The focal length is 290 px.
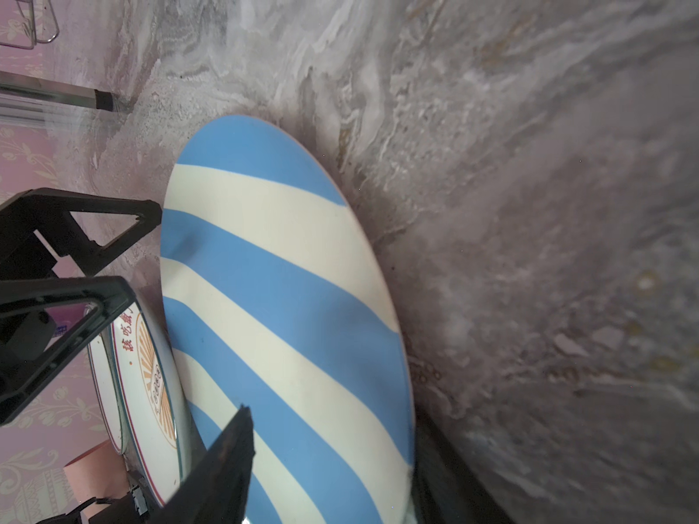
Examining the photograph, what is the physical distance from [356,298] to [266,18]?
4.38 inches

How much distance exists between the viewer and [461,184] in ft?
0.260

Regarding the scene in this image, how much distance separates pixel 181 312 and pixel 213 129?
0.124 metres

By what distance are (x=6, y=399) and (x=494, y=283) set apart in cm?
20.7

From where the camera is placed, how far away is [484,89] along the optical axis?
0.238 feet

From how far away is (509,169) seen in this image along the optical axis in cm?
7.2

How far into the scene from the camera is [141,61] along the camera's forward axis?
204 millimetres

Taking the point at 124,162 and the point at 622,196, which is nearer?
the point at 622,196

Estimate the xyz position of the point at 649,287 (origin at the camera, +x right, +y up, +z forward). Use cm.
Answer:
(5.7, -0.4, 6.1)

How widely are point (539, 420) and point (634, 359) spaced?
25 millimetres

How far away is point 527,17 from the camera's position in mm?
66

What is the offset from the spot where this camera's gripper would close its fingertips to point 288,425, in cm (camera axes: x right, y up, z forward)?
(-2.1, -2.3, 4.3)

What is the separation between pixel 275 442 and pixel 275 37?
0.567 ft

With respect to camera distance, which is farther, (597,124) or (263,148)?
(263,148)

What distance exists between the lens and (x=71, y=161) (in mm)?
456

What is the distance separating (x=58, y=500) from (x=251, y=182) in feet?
2.701

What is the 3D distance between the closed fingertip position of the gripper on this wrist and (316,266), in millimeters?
49

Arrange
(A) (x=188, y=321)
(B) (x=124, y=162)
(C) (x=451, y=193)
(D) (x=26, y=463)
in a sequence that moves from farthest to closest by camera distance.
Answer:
(D) (x=26, y=463) → (B) (x=124, y=162) → (A) (x=188, y=321) → (C) (x=451, y=193)

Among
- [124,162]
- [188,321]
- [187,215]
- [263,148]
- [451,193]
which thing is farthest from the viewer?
[124,162]

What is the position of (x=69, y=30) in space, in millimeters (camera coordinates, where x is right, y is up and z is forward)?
(-346, 268, 333)

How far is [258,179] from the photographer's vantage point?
12.3cm

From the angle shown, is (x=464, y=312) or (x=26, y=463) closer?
(x=464, y=312)

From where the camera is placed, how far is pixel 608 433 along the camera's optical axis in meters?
0.069

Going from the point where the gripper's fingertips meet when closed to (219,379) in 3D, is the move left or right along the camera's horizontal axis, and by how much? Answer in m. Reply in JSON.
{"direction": "left", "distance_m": 0.073}

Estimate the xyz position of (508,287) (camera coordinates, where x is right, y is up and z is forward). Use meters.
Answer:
(0.039, -0.006, 0.076)

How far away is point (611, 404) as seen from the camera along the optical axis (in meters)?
0.068

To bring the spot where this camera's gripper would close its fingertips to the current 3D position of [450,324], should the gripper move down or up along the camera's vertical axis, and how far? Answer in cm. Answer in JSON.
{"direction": "up", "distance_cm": 3.2}
